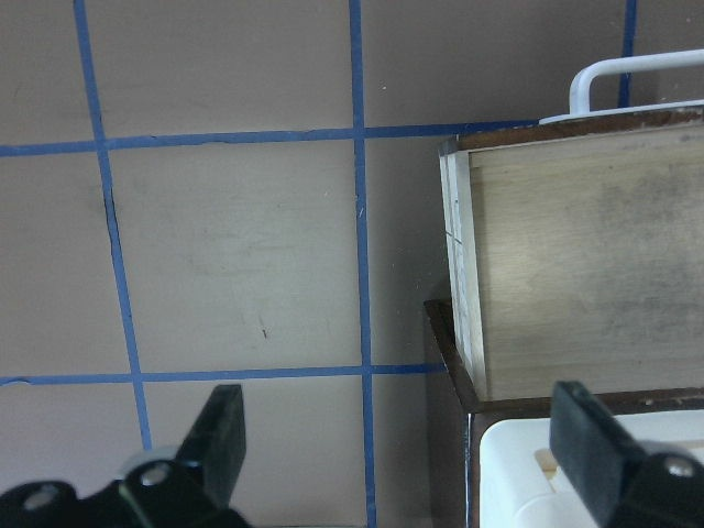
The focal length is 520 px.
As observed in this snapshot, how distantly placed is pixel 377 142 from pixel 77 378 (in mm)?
392

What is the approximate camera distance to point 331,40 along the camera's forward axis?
0.45 metres

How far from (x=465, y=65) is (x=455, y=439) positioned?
31.6 cm

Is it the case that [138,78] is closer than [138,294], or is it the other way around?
[138,78]

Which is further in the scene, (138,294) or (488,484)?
(138,294)

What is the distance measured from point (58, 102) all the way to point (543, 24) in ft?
1.45

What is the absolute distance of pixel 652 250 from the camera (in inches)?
14.56

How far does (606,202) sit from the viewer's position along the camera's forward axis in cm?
36.5

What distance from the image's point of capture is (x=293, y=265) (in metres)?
0.50

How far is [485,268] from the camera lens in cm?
37.3

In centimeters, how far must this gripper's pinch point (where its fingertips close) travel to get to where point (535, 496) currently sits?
13.9

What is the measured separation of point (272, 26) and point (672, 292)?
389 mm

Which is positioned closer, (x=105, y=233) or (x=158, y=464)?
(x=158, y=464)

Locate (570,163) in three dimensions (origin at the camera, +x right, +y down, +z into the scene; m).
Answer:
(0.148, -0.070, 0.362)

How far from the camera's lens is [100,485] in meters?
0.56

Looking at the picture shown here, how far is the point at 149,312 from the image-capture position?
20.29 inches

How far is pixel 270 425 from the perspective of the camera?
1.785 ft

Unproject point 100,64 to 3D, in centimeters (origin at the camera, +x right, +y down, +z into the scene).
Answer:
(-23.3, -17.8, 46.0)

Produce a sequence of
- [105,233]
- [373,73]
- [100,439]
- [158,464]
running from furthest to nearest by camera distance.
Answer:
1. [100,439]
2. [105,233]
3. [373,73]
4. [158,464]

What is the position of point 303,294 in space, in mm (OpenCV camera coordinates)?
(-57, 31, 509)

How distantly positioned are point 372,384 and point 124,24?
409 millimetres

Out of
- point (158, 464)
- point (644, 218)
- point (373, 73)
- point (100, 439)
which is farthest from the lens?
point (100, 439)

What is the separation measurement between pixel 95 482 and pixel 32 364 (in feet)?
0.48

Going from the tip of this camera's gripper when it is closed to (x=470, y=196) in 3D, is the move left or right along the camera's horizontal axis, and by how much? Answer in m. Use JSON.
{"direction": "right", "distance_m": 0.056}

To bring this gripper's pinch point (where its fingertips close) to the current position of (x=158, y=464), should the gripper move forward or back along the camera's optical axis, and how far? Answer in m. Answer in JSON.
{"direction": "back", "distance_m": 0.058}

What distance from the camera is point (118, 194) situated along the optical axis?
1.598ft

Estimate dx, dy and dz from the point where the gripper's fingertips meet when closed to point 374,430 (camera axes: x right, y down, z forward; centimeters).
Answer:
(0.3, 13.9, 38.5)
